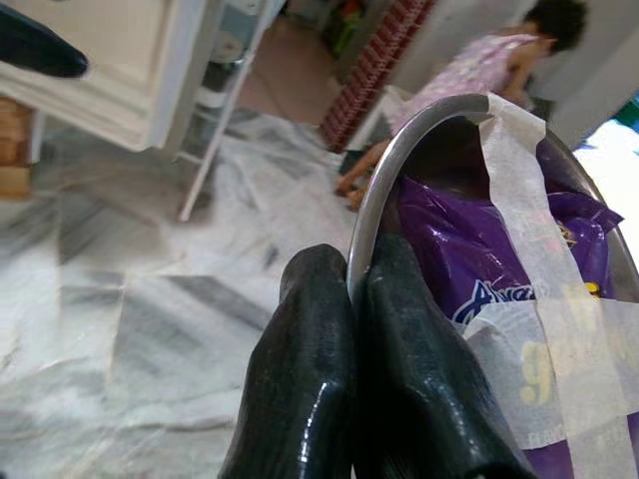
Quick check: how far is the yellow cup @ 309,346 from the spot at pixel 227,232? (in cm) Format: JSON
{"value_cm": null}
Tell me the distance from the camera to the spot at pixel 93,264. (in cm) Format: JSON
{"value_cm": 97.2}
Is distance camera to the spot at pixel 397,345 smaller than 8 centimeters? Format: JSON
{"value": true}
